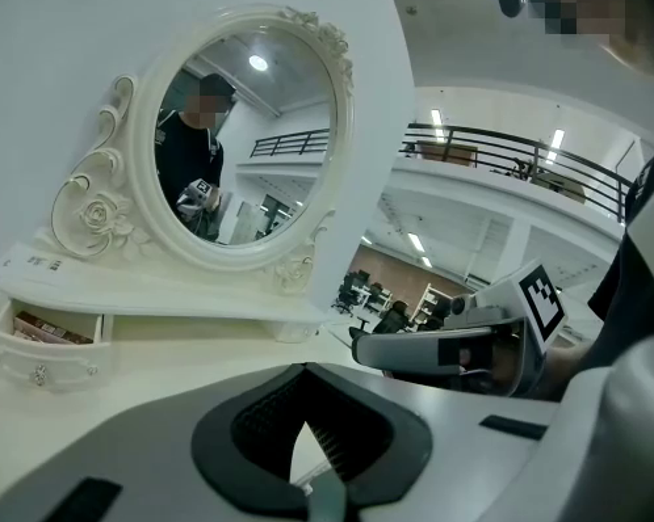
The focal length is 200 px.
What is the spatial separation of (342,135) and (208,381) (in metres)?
0.703

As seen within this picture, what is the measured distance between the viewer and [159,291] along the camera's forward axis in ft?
0.919

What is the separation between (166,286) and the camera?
310mm

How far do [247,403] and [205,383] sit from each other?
0.992ft

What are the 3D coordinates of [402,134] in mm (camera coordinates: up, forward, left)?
(647, 917, -399)

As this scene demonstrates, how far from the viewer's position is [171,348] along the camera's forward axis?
28.0cm

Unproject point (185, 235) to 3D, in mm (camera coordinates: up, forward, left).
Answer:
(54, 332, 276)

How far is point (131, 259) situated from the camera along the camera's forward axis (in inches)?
10.47

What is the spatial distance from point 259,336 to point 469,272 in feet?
18.921

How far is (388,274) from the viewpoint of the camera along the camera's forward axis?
182.32 inches

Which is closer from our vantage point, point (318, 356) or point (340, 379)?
point (340, 379)

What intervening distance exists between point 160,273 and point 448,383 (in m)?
0.477

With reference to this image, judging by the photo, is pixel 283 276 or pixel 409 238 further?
pixel 409 238

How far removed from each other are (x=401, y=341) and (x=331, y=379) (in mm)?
72

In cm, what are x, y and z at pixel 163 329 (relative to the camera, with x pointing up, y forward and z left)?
(-13.8, 30.5, 32.5)

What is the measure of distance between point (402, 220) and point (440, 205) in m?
1.277

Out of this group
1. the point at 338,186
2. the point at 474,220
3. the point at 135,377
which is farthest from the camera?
the point at 474,220

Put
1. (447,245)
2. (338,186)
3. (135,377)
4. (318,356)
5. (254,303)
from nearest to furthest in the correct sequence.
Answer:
(135,377) < (254,303) < (318,356) < (338,186) < (447,245)

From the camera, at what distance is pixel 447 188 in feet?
8.451

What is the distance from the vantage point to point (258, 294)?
1.717 feet

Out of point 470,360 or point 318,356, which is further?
point 318,356

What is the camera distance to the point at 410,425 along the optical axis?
0.171 ft

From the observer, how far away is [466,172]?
2286mm
